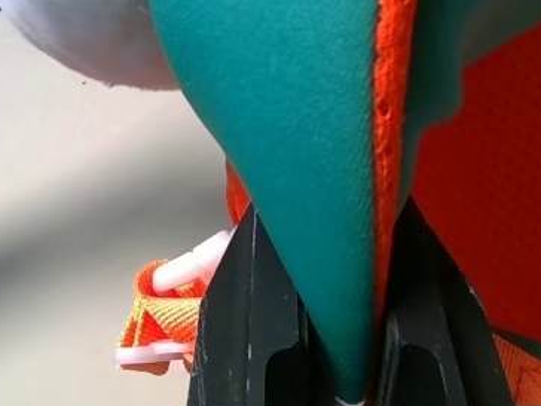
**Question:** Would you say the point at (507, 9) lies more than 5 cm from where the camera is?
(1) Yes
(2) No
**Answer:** (1)

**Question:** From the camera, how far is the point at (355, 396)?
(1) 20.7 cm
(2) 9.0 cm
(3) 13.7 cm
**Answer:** (2)

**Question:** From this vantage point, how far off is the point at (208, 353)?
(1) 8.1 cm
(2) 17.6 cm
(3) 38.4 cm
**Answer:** (1)

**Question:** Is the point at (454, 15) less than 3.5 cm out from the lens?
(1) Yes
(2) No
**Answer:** (2)

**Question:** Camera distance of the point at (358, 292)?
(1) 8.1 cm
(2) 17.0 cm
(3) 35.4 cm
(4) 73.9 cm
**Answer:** (1)

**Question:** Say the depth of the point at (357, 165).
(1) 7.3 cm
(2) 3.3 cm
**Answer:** (1)

